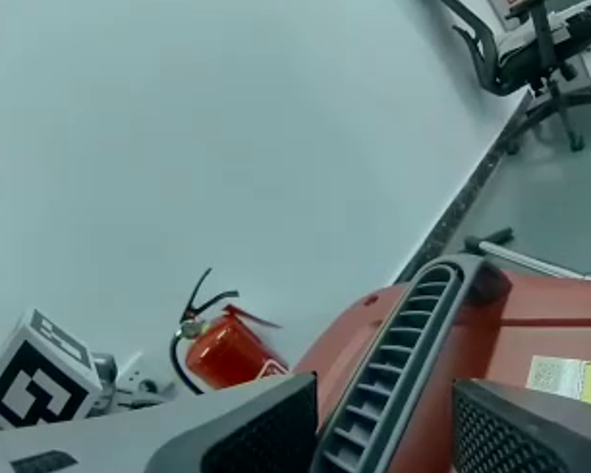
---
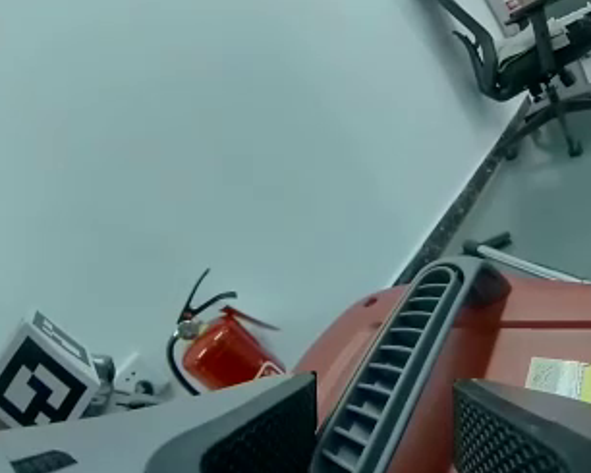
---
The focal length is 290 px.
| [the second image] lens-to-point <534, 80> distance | 85 cm |
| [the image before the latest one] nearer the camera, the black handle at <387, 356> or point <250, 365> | the black handle at <387, 356> |
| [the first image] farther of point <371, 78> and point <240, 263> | point <371, 78> |
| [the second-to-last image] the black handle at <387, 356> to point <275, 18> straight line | 94 cm |
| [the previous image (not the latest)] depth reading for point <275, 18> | 75 cm |
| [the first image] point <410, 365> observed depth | 9 cm |
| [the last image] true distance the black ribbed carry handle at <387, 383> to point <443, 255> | 95 cm |
